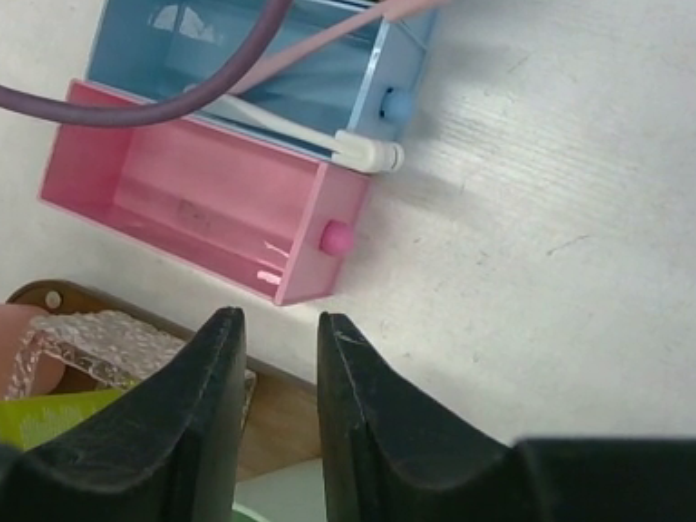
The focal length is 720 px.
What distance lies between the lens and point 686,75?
35.9 cm

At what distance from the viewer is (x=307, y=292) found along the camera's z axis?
0.378 metres

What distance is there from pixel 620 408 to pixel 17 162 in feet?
1.380

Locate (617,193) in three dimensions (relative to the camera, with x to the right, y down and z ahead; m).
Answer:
(0.135, -0.034, 0.369)

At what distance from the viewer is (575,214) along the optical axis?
14.78 inches

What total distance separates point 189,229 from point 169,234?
25 mm

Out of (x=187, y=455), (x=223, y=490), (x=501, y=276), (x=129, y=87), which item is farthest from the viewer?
(x=129, y=87)

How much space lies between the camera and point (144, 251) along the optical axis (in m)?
0.461

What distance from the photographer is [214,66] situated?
437 millimetres

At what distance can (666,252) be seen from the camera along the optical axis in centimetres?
36.3

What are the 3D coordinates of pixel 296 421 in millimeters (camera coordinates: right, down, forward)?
(-29, 89, 398)

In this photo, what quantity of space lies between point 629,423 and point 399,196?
0.543 feet

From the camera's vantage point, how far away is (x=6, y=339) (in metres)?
0.395

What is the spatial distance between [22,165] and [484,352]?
343mm

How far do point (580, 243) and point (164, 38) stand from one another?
0.906ft

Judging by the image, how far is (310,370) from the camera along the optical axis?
1.388 feet

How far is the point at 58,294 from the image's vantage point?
45.0 centimetres

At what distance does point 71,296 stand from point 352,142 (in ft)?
0.767

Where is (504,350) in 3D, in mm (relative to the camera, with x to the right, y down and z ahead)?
(82, 47, 387)

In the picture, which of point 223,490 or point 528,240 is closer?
point 223,490

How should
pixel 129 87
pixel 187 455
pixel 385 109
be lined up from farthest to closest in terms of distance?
pixel 129 87, pixel 385 109, pixel 187 455

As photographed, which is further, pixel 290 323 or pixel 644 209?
pixel 290 323
